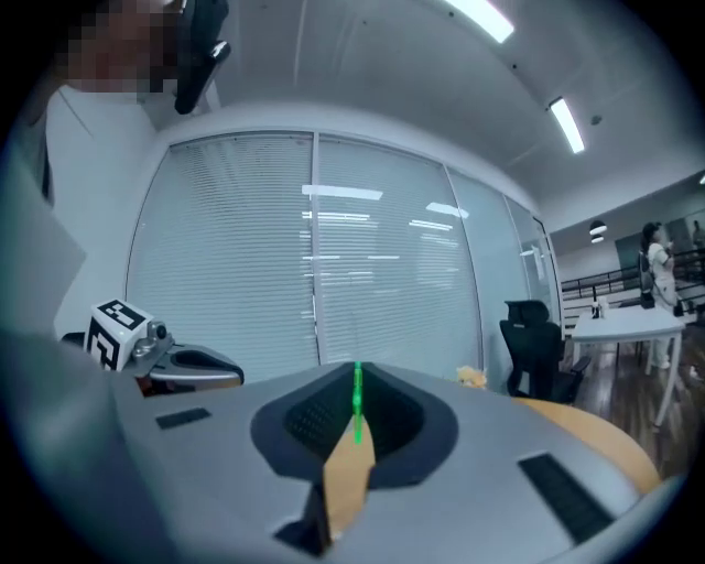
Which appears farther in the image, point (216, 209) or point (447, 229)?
point (447, 229)

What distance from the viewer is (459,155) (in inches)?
53.30

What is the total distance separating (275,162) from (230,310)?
84.6cm

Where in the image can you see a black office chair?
[532,337]

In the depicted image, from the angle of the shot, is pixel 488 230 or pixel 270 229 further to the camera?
pixel 488 230

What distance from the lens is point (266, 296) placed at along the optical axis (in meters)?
0.69

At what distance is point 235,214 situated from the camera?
2.290ft

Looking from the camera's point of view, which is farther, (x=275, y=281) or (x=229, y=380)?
(x=275, y=281)

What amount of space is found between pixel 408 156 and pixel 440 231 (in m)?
0.67

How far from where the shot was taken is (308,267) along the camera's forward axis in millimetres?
766

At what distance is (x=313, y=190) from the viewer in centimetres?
82.9

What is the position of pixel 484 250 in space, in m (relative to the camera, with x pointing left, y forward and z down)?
(-1.059, 1.154, -0.252)

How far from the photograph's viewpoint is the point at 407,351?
834 mm

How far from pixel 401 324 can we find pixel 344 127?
142.4 centimetres

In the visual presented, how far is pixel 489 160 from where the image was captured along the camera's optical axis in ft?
5.32

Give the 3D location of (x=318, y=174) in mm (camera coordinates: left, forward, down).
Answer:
(210, 856, -619)

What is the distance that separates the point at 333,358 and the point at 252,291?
47.8 cm

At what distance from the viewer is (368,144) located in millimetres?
1009
